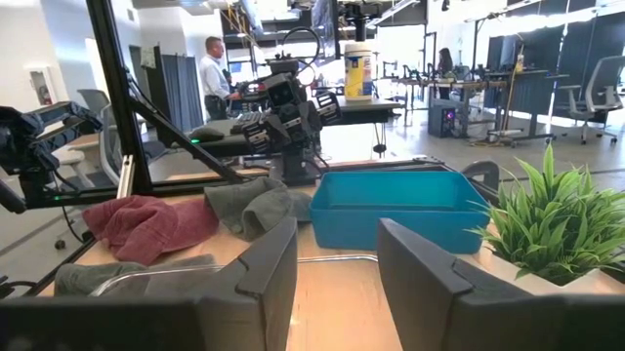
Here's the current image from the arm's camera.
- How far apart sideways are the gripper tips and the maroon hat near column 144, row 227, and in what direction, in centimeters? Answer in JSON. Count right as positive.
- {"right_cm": -25.9}
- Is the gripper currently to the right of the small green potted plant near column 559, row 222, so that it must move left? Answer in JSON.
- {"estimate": false}
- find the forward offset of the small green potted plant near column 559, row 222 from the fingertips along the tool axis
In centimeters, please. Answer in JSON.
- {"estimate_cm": 14.6}
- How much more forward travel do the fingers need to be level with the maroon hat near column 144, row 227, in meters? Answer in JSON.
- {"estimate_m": 0.318}
